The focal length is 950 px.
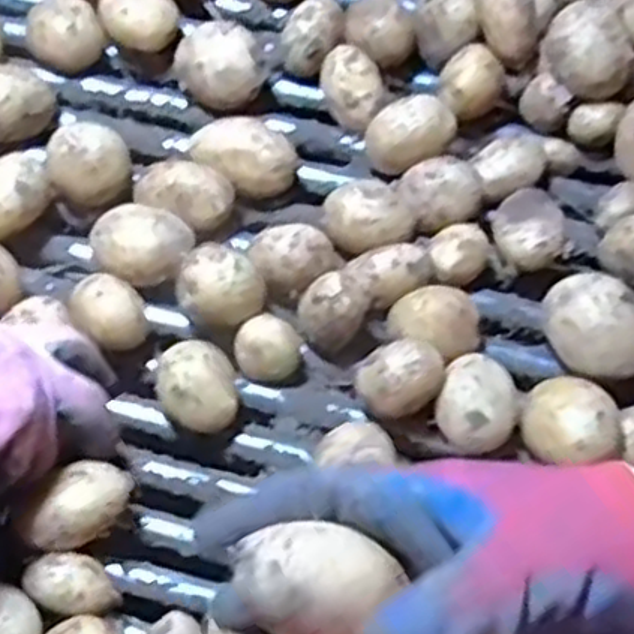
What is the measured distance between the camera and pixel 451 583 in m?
0.29

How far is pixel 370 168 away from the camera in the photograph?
2.092ft

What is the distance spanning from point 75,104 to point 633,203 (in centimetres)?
35.6

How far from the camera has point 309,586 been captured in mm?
299

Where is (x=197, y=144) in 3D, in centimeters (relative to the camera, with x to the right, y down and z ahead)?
(-7.5, -10.7, 60.4)

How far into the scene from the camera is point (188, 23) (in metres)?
0.67

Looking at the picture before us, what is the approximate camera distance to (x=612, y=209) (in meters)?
0.61

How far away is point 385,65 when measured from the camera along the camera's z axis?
0.64 meters

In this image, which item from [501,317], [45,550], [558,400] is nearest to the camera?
[45,550]

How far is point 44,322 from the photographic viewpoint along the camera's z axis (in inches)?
20.23

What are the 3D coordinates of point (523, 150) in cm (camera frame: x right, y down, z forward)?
(12.4, -9.9, 61.8)

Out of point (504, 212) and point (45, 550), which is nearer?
point (45, 550)

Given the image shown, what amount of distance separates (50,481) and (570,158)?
1.251 feet

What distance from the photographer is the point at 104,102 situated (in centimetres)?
64.6

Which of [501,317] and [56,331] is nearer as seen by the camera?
[56,331]

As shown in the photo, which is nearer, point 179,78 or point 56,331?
point 56,331

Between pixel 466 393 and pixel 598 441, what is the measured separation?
7.0cm

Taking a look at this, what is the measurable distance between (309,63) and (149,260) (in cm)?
18.1

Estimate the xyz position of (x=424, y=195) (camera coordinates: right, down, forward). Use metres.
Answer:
(0.062, -0.070, 0.588)

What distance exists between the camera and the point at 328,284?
1.783 ft

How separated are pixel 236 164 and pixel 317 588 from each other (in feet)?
1.13

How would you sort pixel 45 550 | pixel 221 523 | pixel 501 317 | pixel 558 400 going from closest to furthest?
pixel 221 523, pixel 45 550, pixel 558 400, pixel 501 317

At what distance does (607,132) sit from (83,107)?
0.34m
